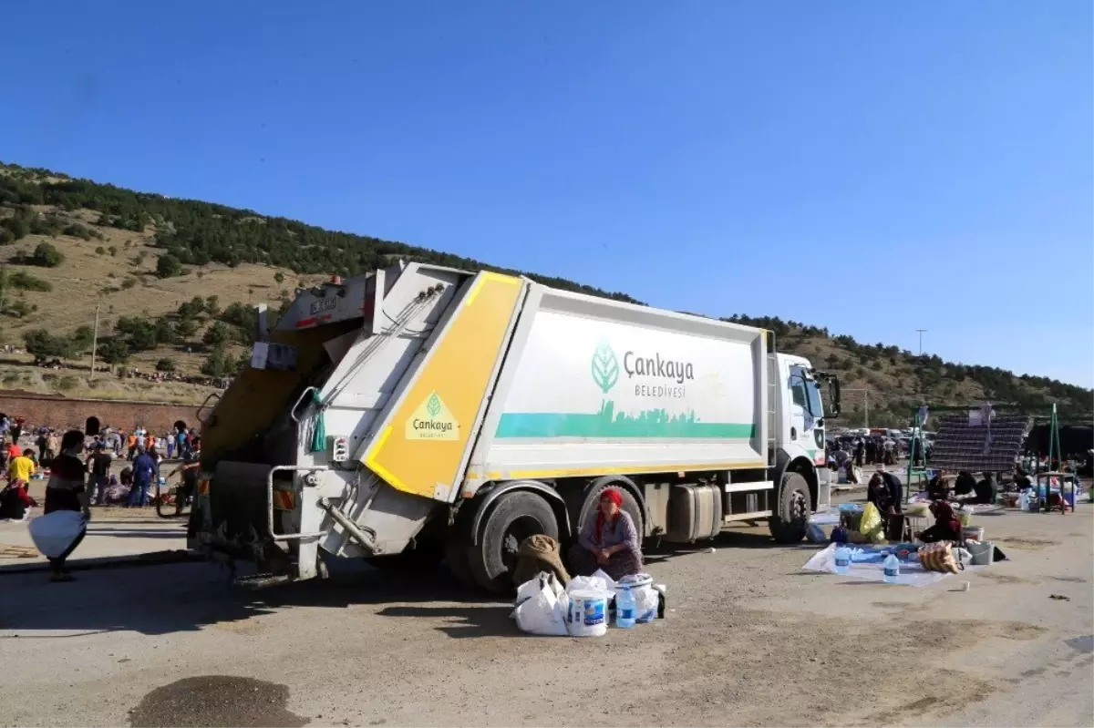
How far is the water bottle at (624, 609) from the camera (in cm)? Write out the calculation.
Endpoints: (626, 585), (626, 628)
Actual size ≈ 35.5 cm
Size in pixels = 628 - 585 = 43 px
Focal length ≈ 820 px
Depth = focal length * actual size / size in pixels = 820 * 35.5 / 43 = 677.0 cm
